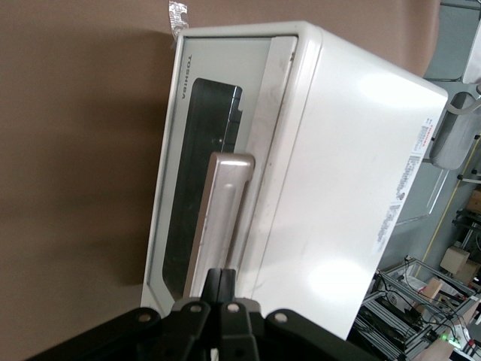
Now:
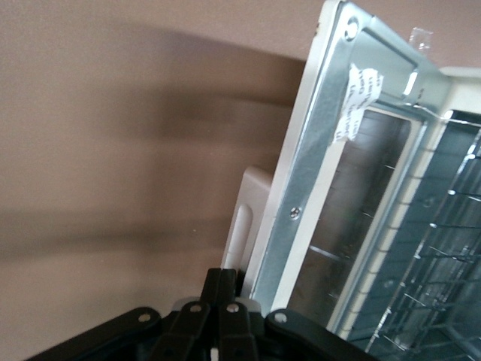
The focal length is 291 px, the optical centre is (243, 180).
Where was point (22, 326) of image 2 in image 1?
out of view
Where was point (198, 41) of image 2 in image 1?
out of view
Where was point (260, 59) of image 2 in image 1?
[17, 15]
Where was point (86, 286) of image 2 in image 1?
out of view
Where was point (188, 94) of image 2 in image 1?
out of view
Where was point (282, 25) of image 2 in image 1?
out of view
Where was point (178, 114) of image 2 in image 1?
out of view
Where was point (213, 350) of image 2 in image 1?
on the gripper
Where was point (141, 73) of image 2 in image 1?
out of view
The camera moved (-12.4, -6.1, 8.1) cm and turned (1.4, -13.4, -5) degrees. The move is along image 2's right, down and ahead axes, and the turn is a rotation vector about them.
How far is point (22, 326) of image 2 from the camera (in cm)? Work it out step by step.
In image 1: out of view, so can't triangulate
Depth ≈ 20.2 cm
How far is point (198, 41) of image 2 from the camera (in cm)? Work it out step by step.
In image 1: out of view, so can't triangulate
Depth ≈ 17.5 cm
